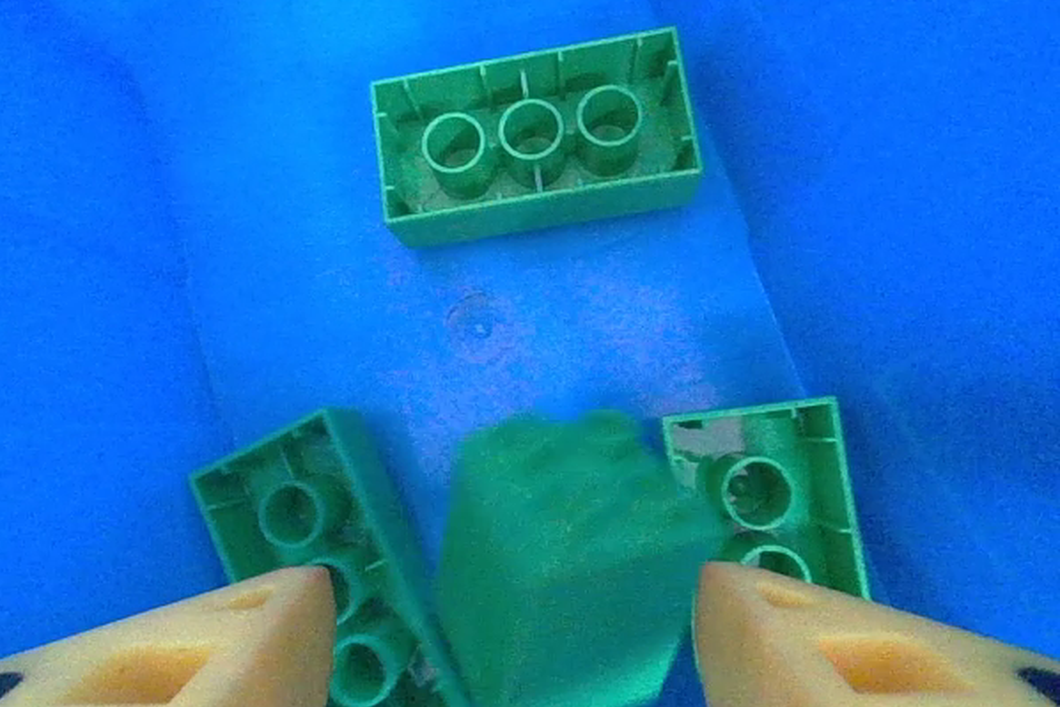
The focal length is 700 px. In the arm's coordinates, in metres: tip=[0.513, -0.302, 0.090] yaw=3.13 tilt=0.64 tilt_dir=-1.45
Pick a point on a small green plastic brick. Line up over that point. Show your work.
Small green plastic brick: at (573, 133)
Where the gripper would land: (537, 554)
Error right in the picture ≈ 0.009 m
Error up in the picture ≈ 0.085 m
Picture right, in the arm's axes = (cos(yaw), sin(yaw)) = (cos(3.13), sin(3.13)) = (-1.000, 0.012)
Picture up, in the arm's axes = (-sin(yaw), cos(yaw)) = (-0.012, -1.000)
Move = error right × picture right + error up × picture up = 0.009 × (-1.000, 0.012) + 0.085 × (-0.012, -1.000) = (-0.010, -0.085) m
Goal = tip + move = (0.513, -0.302) + (-0.010, -0.085) = (0.503, -0.387) m
Distance to move = √((-0.010)² + (-0.085)²) = 0.086 m
Lined up before moving (within 0.02 m)? 0.086 ≥ 0.02, so no
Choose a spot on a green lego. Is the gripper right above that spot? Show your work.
Green lego: at (766, 465)
Where the gripper would land: (537, 554)
Error right in the picture ≈ 0.044 m
Error up in the picture ≈ 0.019 m
Picture right, in the arm's axes = (cos(yaw), sin(yaw)) = (cos(3.13), sin(3.13)) = (-1.000, 0.012)
Picture up, in the arm's axes = (-sin(yaw), cos(yaw)) = (-0.012, -1.000)
Move = error right × picture right + error up × picture up = 0.044 × (-1.000, 0.012) + 0.019 × (-0.012, -1.000) = (-0.044, -0.018) m
Goal = tip + move = (0.513, -0.302) + (-0.044, -0.018) = (0.469, -0.320) m
Distance to move = √((-0.044)² + (-0.018)²) = 0.048 m
Lined up (within 0.02 m)? 0.048 ≥ 0.02, so no
